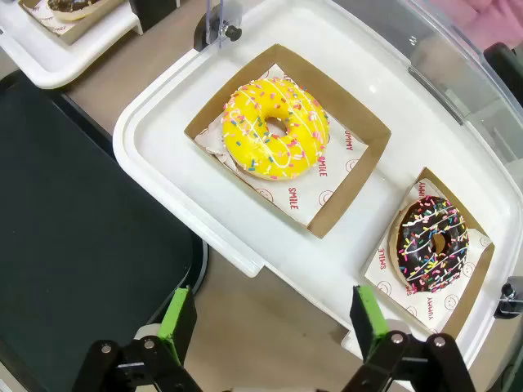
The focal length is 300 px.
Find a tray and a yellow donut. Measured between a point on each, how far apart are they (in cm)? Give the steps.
Tray: at (153, 150), depth ≈ 24.5 cm
Yellow donut: at (271, 157), depth ≈ 23.1 cm
Offset across the image ≈ 10.4 cm
Depth offset = 24.5 − 23.1 = 1.4 cm
Total distance = √(offset across the image² + depth offset²) = √(10.4² + 1.4²) = 10.5 cm
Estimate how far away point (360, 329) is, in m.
0.111
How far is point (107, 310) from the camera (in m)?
0.227
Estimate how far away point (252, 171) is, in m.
0.234
